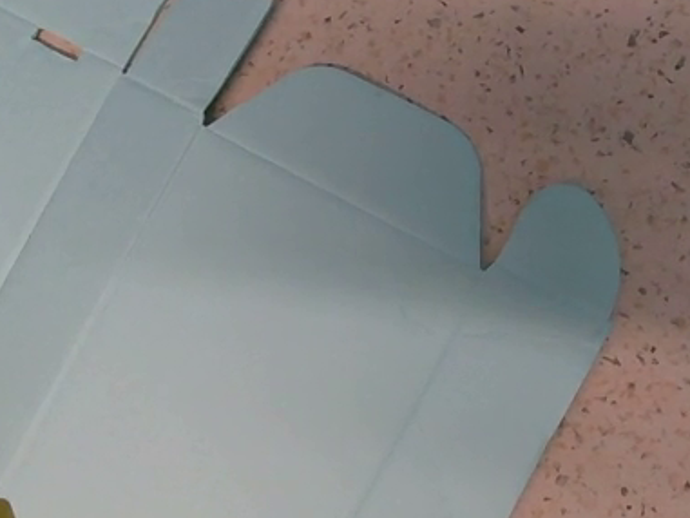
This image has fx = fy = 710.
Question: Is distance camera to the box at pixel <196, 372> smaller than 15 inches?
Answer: Yes.

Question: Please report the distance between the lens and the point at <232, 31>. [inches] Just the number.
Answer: 9.6

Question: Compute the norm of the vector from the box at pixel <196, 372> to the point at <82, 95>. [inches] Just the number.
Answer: 4.2

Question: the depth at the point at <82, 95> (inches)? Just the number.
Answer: 9.8

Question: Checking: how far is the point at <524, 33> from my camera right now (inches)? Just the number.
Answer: 8.9

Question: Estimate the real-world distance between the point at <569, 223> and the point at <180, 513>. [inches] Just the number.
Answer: 6.0

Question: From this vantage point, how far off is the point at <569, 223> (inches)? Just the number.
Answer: 8.5

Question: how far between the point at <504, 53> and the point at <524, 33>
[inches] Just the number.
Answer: 0.4

